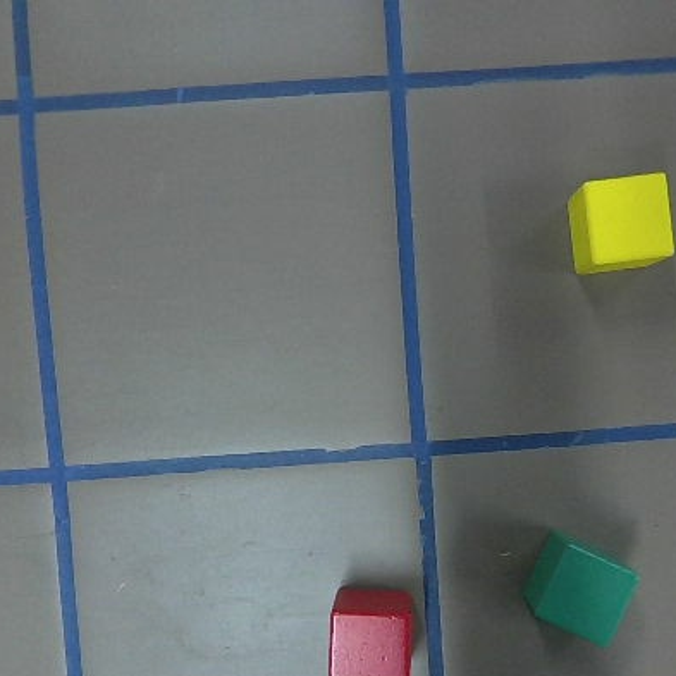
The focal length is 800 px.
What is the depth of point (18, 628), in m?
0.526
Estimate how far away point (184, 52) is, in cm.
50.9
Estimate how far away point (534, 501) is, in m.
0.528
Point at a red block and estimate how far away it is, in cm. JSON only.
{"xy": [372, 620], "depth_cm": 47.7}
